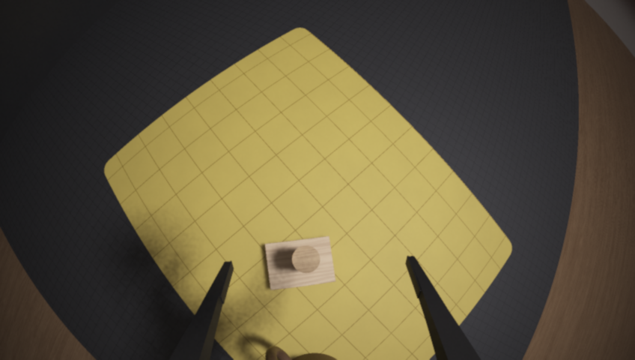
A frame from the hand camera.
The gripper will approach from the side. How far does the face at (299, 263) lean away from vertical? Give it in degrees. ~90°
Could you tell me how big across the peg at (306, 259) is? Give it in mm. ~24 mm
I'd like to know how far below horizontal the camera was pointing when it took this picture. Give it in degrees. ~73°
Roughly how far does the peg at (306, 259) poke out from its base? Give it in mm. ~52 mm
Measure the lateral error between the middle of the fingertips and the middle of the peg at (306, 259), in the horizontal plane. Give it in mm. ~4 mm
